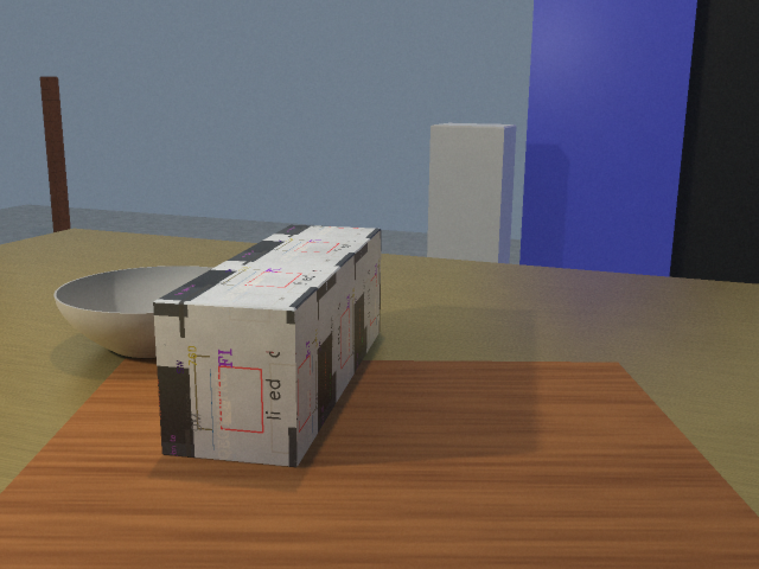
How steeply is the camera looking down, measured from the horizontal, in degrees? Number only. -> 14
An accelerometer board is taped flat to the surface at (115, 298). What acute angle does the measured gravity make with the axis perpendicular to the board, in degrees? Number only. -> 52
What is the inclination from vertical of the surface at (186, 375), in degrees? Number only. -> 0
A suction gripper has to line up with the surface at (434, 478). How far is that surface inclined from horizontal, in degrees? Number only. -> 0
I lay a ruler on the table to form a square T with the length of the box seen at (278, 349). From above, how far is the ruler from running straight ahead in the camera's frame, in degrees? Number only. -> 80
